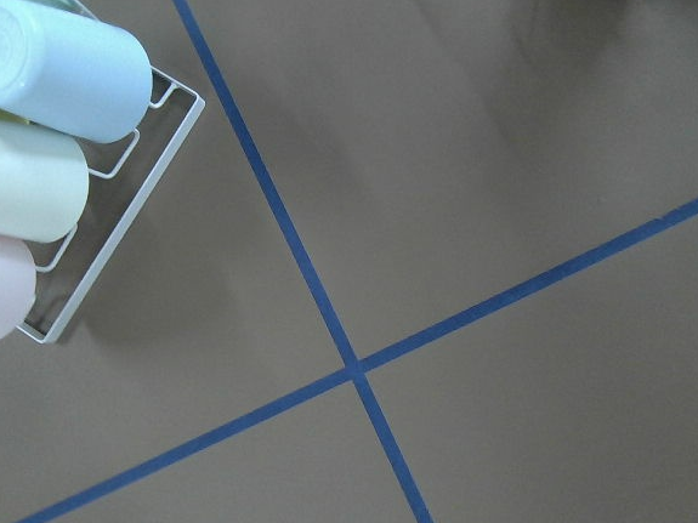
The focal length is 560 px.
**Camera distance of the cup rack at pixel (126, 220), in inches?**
Approximately 17 in.

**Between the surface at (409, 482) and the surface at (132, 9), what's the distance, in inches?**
That's roughly 17 in.

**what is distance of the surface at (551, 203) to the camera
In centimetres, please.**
That's 40 cm.

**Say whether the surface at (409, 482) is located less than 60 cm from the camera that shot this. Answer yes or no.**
yes

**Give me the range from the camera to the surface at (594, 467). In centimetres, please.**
Estimated at 38 cm.

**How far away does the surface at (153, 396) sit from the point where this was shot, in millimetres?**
423 mm or so.

